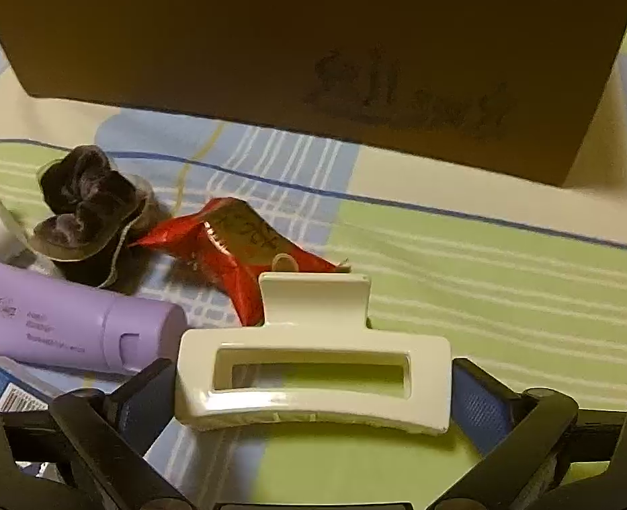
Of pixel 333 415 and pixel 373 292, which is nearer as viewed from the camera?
pixel 333 415

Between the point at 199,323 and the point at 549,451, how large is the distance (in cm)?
14.6

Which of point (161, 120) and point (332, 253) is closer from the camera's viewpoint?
point (332, 253)

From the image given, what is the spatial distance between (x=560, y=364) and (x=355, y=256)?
0.091 metres

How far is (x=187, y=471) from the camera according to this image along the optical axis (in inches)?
6.25

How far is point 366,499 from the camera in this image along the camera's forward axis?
15.0cm

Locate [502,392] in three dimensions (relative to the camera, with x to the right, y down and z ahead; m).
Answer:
(0.041, 0.030, 0.102)

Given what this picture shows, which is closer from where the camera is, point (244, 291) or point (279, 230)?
point (244, 291)

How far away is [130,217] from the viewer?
7.64 inches

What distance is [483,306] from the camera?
7.34 inches

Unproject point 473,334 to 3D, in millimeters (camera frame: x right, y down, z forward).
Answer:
(60, 30, 179)

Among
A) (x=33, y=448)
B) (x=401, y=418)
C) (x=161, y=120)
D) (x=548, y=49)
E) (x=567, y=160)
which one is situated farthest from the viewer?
(x=161, y=120)

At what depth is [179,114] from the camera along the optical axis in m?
0.265

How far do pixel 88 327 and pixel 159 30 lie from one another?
142mm

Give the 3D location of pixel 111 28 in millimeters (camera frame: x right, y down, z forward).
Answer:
(-102, -114, 222)

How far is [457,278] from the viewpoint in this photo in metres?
0.195

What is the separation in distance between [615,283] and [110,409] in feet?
0.636

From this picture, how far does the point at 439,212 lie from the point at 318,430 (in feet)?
0.349

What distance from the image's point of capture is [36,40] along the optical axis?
0.798 feet

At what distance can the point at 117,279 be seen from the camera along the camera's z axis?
0.676 feet

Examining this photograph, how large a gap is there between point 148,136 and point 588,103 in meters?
0.216

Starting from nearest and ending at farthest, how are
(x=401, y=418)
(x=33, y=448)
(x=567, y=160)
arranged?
1. (x=33, y=448)
2. (x=401, y=418)
3. (x=567, y=160)

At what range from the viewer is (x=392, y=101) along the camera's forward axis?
0.211 meters
